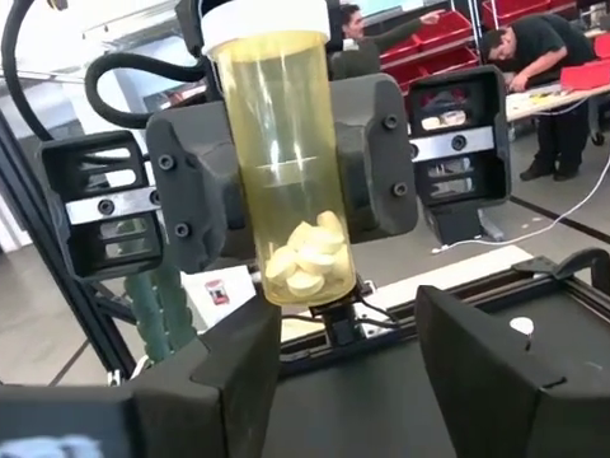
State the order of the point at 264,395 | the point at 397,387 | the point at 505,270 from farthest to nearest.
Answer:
the point at 505,270 > the point at 397,387 > the point at 264,395

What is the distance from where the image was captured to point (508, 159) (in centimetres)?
17.2

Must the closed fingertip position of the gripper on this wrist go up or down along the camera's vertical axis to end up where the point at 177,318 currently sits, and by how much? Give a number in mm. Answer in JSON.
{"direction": "down", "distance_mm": 96}

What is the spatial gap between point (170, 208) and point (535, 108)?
2648 millimetres

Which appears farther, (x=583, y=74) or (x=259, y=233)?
(x=583, y=74)

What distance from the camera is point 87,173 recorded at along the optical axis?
6.50 inches

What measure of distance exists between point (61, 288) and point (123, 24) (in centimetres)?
464.8

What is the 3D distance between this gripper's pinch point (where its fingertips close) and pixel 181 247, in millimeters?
71

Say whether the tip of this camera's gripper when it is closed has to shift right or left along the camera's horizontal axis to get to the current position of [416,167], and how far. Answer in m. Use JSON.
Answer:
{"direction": "right", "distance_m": 0.036}

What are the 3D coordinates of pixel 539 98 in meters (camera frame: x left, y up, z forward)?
(-1.419, 0.788, 2.466)

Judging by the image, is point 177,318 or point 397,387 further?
point 397,387

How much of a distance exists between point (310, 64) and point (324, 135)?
0.015 m

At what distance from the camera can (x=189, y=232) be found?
14.8cm

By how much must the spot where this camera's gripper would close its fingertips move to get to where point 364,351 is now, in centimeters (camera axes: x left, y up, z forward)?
(-8.5, -18.1, 56.0)

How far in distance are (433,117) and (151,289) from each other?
424 millimetres

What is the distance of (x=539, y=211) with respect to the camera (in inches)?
111.75

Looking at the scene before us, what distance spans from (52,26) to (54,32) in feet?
0.193

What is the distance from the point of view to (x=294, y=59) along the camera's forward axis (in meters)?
0.084

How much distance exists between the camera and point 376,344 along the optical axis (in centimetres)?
66.7

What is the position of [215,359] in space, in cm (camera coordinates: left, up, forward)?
(1.4, -2.1, 6.6)

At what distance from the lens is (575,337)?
554mm

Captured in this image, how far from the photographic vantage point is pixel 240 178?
9.2 cm

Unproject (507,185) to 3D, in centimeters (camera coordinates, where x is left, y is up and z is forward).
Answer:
(-8.6, 1.9, 17.3)

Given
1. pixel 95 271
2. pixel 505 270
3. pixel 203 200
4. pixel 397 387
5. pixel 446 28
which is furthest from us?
pixel 446 28

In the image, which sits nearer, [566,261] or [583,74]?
[566,261]

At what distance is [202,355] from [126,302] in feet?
2.069

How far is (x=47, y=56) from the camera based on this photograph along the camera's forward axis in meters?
4.292
